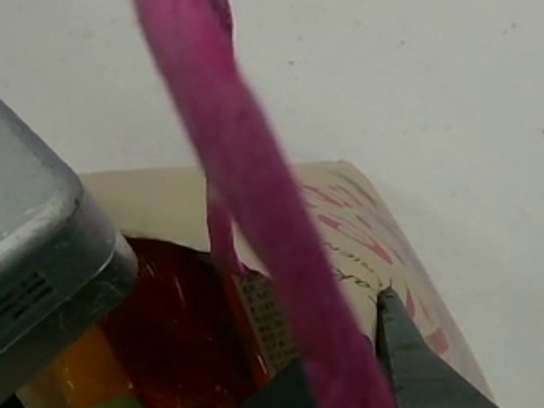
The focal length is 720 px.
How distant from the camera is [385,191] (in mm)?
446

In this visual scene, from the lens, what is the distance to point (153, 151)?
44.4 cm

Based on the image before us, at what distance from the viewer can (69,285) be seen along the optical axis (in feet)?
0.318

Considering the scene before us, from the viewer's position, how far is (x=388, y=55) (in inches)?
18.78

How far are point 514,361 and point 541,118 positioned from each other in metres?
0.168

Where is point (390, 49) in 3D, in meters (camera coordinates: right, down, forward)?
(0.081, -0.105, 0.479)

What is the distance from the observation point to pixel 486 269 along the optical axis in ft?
1.432

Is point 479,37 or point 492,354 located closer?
point 492,354

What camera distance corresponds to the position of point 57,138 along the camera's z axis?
0.443 m

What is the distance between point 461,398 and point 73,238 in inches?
2.07

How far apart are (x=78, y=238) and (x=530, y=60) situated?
1.492 feet

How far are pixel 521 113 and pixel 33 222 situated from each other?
0.435 meters

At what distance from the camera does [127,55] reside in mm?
463

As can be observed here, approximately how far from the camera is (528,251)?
442mm

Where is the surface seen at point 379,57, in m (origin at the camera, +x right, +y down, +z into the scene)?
(0.073, -0.099, 0.477)

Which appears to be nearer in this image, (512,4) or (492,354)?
(492,354)
